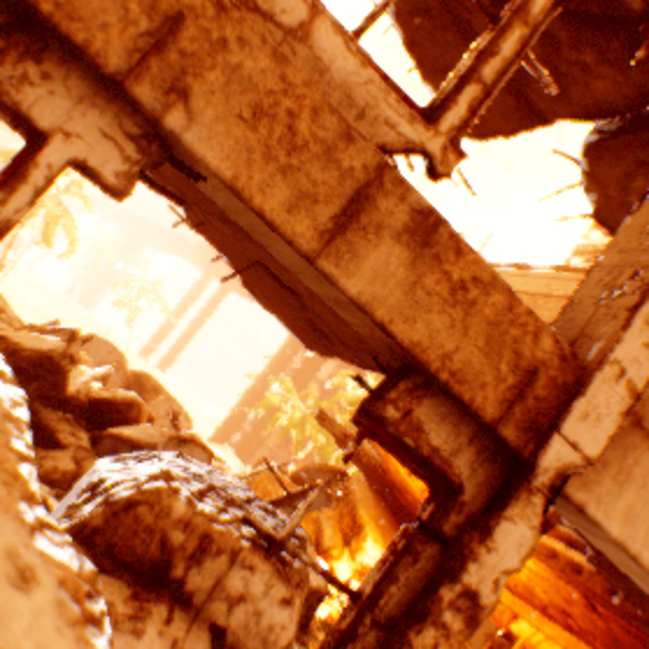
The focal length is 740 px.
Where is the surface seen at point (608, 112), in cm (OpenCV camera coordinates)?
(249, -188, 664)

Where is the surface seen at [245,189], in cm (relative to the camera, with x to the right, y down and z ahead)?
(-39, -65, 353)

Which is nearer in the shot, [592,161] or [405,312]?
[405,312]

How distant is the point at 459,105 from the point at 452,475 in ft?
6.81

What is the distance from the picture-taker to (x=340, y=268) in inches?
149

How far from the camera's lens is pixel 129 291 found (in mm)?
67345

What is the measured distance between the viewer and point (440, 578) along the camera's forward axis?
4.26m

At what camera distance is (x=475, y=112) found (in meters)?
4.19

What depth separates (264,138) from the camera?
354 centimetres

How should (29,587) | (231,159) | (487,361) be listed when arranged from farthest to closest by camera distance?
1. (487,361)
2. (231,159)
3. (29,587)

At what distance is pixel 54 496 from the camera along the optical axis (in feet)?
22.4

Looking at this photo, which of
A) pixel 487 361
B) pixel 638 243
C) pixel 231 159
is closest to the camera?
pixel 231 159

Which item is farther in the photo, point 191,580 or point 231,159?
point 191,580

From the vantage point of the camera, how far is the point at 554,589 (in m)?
13.8

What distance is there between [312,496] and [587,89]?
4564 mm

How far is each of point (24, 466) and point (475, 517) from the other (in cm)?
278

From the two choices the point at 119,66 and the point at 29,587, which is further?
the point at 119,66

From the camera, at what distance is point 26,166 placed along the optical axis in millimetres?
3237

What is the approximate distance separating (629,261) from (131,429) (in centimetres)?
543

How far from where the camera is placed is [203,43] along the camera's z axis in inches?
133

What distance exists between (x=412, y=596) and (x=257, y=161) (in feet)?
8.46

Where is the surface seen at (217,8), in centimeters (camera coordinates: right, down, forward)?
(-50, -147, 338)

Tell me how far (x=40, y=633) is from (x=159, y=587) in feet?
5.76
